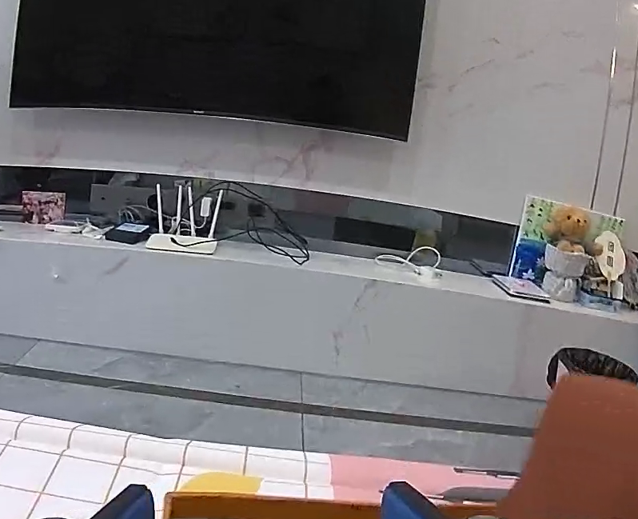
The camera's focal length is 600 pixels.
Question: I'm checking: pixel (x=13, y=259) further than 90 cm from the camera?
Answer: Yes

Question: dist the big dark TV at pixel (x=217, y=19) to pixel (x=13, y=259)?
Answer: Roughly 89.7 cm

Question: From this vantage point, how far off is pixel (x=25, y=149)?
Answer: Roughly 174.1 cm

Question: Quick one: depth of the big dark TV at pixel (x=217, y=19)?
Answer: Roughly 159.6 cm

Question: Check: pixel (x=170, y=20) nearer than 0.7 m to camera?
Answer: No

